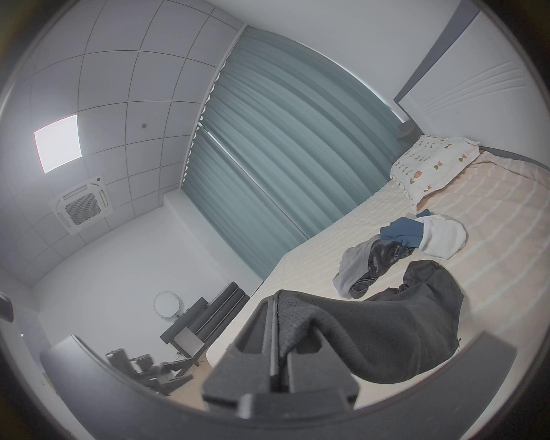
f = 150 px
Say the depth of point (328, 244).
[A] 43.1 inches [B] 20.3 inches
[A]
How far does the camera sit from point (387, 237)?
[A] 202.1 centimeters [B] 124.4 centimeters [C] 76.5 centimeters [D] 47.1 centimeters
[D]
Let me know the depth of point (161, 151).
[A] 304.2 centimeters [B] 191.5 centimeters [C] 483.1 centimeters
[B]
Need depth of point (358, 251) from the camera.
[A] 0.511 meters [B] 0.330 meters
[A]
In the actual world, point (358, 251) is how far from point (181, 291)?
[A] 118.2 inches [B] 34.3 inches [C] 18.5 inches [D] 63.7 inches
[A]
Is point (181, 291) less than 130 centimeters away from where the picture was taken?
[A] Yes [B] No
[B]
